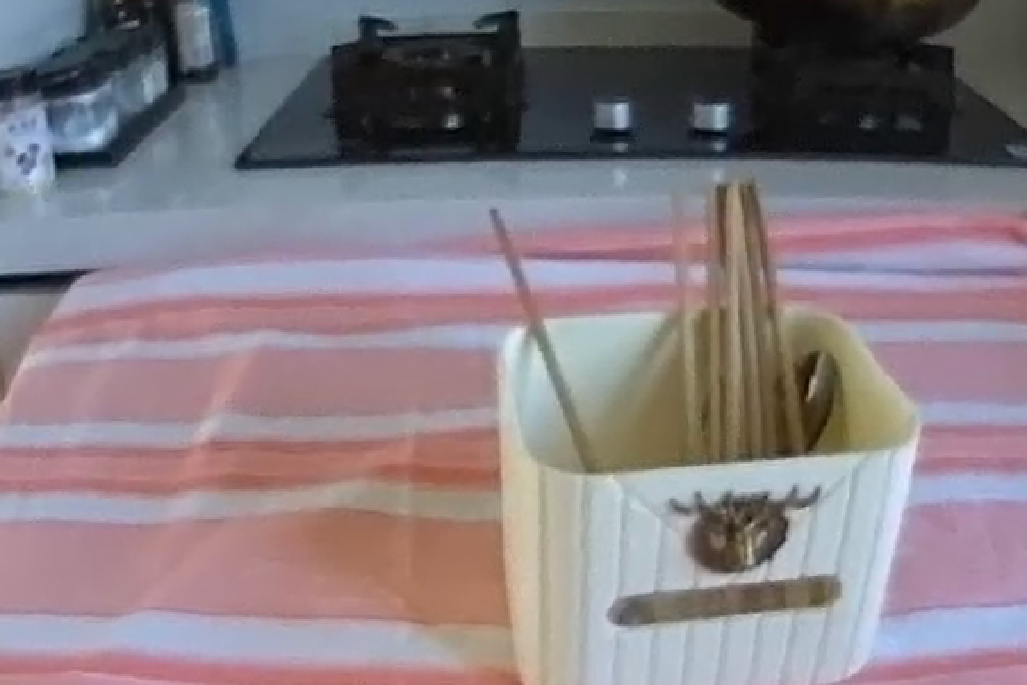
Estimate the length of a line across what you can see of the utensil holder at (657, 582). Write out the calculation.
Actual size ~ 15.8 cm
Edge pixels: (503, 515), (906, 502)
Size in pixels = sqrt((906 - 503)**2 + (515 - 502)**2) = 403 px
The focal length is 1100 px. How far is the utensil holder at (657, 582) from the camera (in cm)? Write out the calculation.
Depth = focal length * actual size / size in pixels = 1100 * 15.8 / 403 = 43.1 cm
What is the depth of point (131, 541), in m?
0.565
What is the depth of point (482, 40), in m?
1.102
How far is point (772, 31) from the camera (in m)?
1.003
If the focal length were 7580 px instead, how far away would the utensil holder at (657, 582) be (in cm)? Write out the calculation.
Depth = focal length * actual size / size in pixels = 7580 * 15.8 / 403 = 297.2 cm
